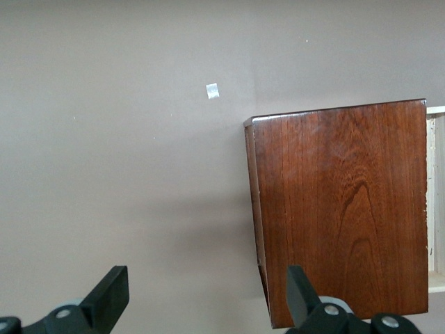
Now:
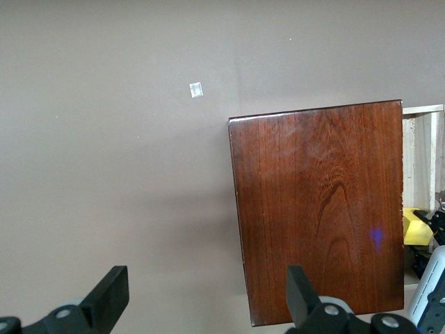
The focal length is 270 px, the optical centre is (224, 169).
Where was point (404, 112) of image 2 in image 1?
[427, 111]
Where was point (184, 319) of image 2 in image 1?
[198, 322]
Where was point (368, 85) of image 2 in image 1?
[384, 87]
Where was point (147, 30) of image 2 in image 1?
[165, 32]
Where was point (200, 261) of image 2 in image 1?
[214, 264]
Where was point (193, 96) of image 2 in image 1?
[210, 97]
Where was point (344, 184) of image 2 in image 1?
[367, 183]
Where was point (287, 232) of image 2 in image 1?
[309, 232]
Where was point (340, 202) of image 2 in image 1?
[363, 201]
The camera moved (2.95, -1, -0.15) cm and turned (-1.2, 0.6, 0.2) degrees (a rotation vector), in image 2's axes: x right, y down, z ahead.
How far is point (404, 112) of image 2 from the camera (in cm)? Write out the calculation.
In image 1: (427, 111)
Lens distortion: small
Without the rotation = (427, 111) rotated by (1.2, -0.6, -0.2) degrees = (423, 105)
Disparity in x = 423 - 404 = 19 px
Pixels from centre = 423 - 224 = 199 px
Depth = (focal length * move right - pixels from centre * move ahead) / disparity = (270 * 2.95 - 199 * (-0.15)) / 19 = (796.5 - (-29.85)) / 19 = 826.35 / 19 = 43.5 cm
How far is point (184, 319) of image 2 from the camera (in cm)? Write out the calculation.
In image 1: (198, 322)
Lens distortion: small
Without the rotation = (198, 322) rotated by (1.2, -0.6, -0.2) degrees = (196, 315)
Disparity in x = 196 - 184 = 12 px
Pixels from centre = 196 - 224 = -28 px
Depth = (focal length * move right - pixels from centre * move ahead) / disparity = (270 * 2.95 - (-28) * (-0.15)) / 12 = (796.5 - 4.2) / 12 = 792.3 / 12 = 66.0 cm
